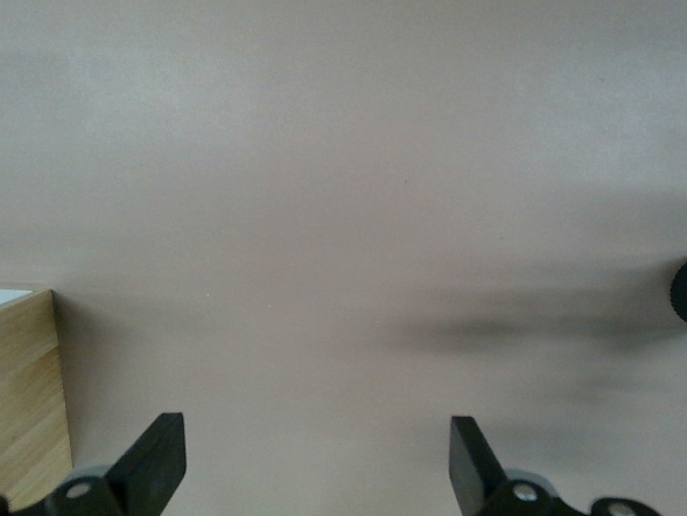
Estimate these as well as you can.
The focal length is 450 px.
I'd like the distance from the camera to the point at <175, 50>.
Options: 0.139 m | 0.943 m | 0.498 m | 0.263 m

0.498 m

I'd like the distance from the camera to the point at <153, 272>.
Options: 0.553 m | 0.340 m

0.553 m

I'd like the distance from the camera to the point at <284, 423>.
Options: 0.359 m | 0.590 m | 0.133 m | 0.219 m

0.590 m

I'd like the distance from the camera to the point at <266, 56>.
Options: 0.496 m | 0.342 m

0.496 m

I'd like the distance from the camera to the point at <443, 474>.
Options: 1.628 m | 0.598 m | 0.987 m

0.598 m

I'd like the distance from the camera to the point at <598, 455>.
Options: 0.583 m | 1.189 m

0.583 m

